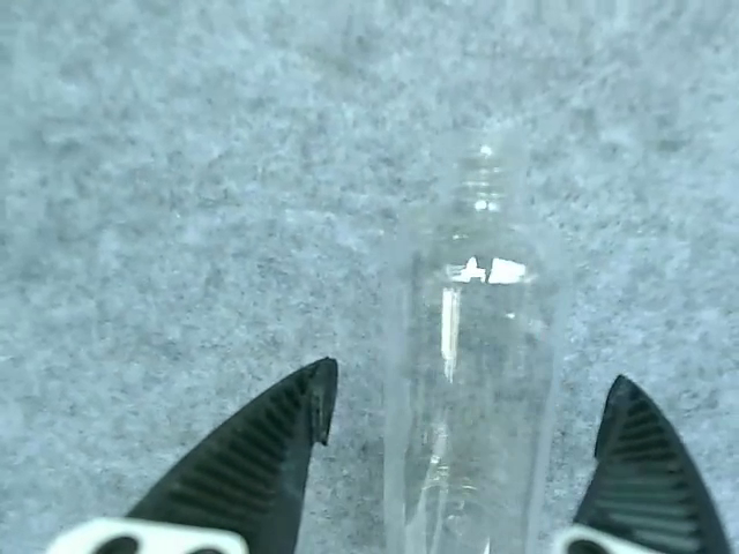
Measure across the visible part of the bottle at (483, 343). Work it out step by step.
Real size ≈ 4.8 cm
Edge pixels: (387, 342), (559, 344)
Size in the image = √((559 - 387)² + (344 - 342)²) = 172 px
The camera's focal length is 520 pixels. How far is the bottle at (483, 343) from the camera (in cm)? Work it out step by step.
Depth = focal length × real size / size in the image = 520 × 4.8 / 172 = 14.5 cm
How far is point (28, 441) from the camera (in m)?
0.158
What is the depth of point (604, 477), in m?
0.084
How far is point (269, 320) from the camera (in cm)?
14.3
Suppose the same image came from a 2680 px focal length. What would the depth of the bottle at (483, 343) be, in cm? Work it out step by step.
Depth = focal length × real size / size in the image = 2680 × 4.8 / 172 = 74.8 cm
